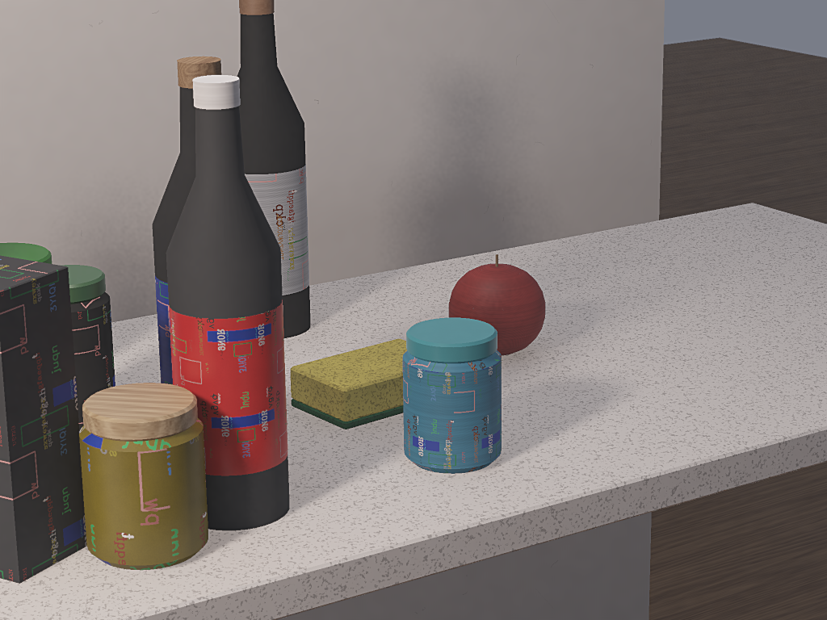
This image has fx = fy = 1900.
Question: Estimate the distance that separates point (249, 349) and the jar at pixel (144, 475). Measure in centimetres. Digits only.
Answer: 11

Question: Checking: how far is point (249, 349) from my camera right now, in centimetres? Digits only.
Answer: 125

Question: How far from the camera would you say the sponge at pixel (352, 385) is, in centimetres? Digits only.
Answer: 146

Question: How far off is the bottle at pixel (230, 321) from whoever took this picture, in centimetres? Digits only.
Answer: 124

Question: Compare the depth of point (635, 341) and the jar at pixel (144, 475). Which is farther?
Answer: point (635, 341)

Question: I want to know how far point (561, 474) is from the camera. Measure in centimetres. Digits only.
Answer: 137

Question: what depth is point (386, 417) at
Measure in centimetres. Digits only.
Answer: 149

